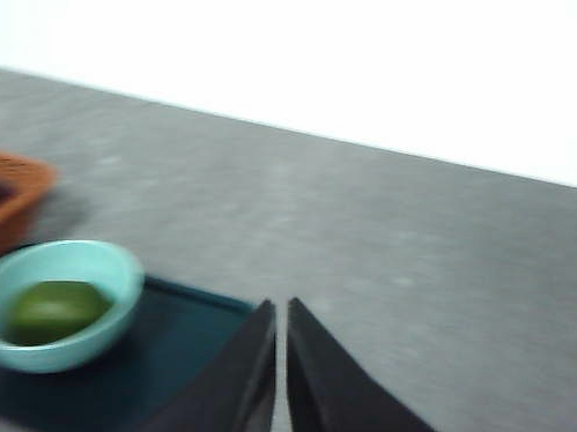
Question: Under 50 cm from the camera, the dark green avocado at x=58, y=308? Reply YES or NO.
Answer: YES

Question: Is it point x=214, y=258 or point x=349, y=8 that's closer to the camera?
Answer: I'd say point x=214, y=258.

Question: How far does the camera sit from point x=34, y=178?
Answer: The depth is 53.3 cm.

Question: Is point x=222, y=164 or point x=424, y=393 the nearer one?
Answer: Should be point x=424, y=393.

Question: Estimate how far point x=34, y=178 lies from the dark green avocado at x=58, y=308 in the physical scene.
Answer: Just about 19.6 cm.

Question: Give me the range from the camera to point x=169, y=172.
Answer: Maybe 65.4 cm.

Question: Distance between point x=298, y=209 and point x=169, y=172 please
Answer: ~17.6 cm

